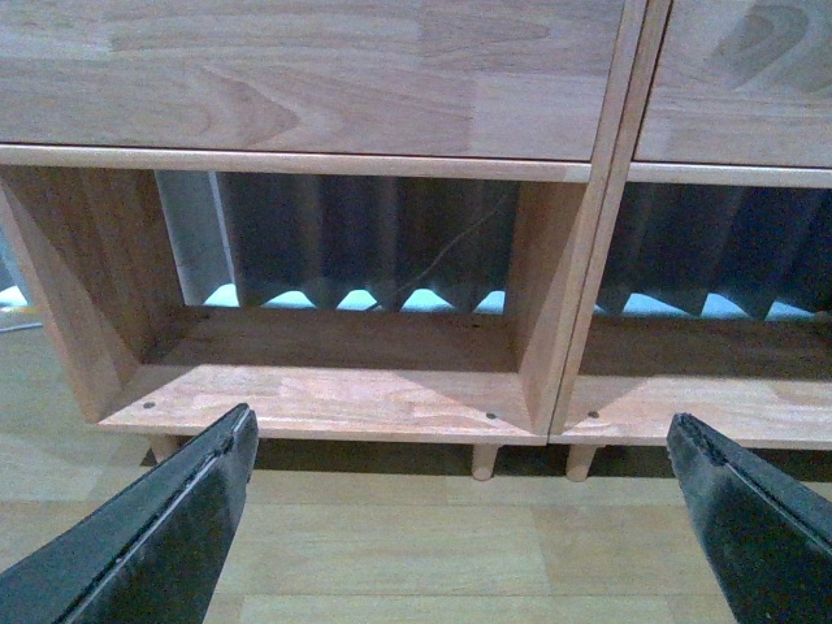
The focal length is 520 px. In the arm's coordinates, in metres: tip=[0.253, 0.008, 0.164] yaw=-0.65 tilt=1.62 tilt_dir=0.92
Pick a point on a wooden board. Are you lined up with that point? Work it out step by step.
Wooden board: at (498, 78)
Spot straight below the gripper: below the picture
Error right in the picture ≈ 0.062 m
Error up in the picture ≈ 0.393 m
Picture right, in the arm's axes = (cos(yaw), sin(yaw)) = (cos(-0.65), sin(-0.65)) = (0.796, -0.605)
Picture up, in the arm's axes = (-sin(yaw), cos(yaw)) = (0.605, 0.796)
Move = error right × picture right + error up × picture up = 0.062 × (0.796, -0.605) + 0.393 × (0.605, 0.796) = (0.287, 0.275) m
New position = tip + move = (0.253, 0.008) + (0.287, 0.275) = (0.540, 0.283) m
Distance to move = √(0.287² + 0.275²) = 0.397 m
Lined up (within 0.02 m)? 0.397 ≥ 0.02, so no
